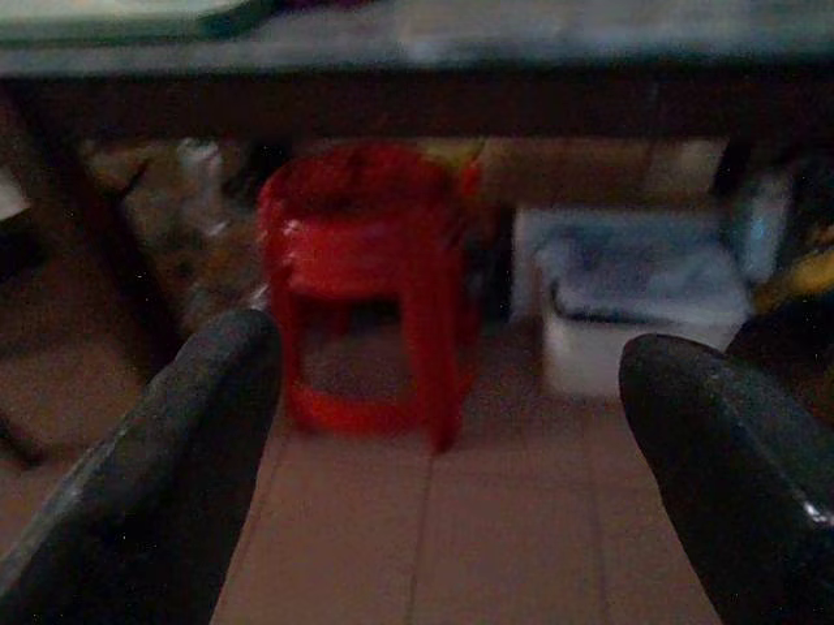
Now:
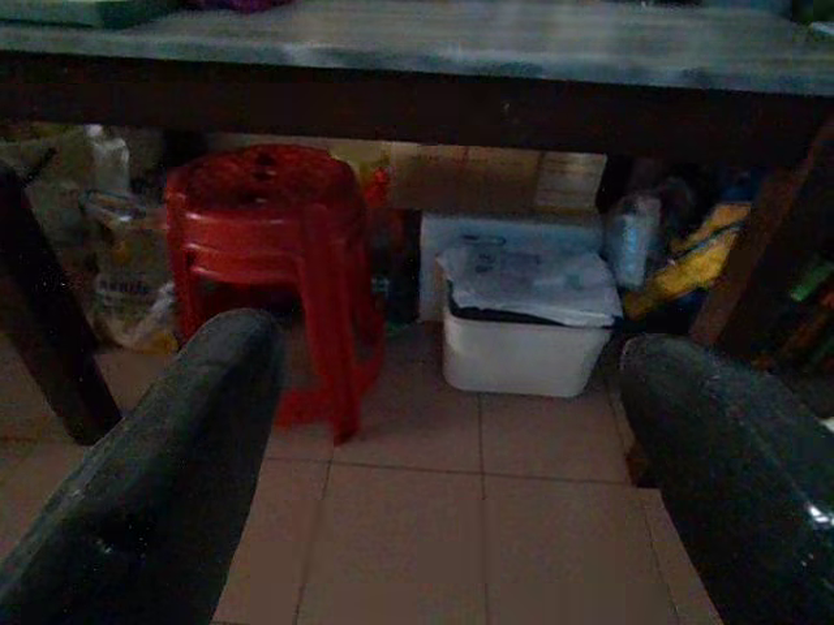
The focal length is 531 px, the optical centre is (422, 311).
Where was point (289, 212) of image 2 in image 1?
[390, 217]
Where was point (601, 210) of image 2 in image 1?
[721, 196]
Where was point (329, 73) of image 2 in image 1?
[446, 69]
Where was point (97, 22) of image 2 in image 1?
[203, 34]
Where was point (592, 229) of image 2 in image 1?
[712, 218]
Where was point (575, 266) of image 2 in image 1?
[694, 259]
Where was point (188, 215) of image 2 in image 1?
[286, 222]
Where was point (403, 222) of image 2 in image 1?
[493, 217]
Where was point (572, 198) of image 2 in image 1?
[687, 184]
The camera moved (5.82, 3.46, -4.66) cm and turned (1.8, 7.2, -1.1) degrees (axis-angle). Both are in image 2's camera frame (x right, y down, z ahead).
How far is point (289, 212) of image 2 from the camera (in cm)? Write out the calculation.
In image 1: (390, 217)
Lens distortion: small
With the camera's turn undone = (390, 217) rotated by (-1.8, -7.2, 1.1) degrees = (324, 232)
Parallax in x = 324 − 289 = 35 px
Pixels from centre = 324 − 422 = -98 px
Depth = (focal length × move right − pixels from centre × move ahead) ÷ parallax = (531 × 5.82 − (-98) × (-4.66)) ÷ 35 = (3090.42 − 456.68) ÷ 35 = 2633.74 ÷ 35 = 75.2 cm
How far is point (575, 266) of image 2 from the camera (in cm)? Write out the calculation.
In image 1: (694, 259)
Lens distortion: small
With the camera's turn undone = (694, 259) rotated by (-1.8, -7.2, 1.1) degrees = (615, 282)
Parallax in x = 615 − 575 = 40 px
Pixels from centre = 615 − 422 = 193 px
Depth = (focal length × move right − pixels from centre × move ahead) ÷ parallax = (531 × 5.82 − 193 × (-4.66)) ÷ 40 = (3090.42 − (-899.38)) ÷ 40 = 3989.8 ÷ 40 = 99.7 cm
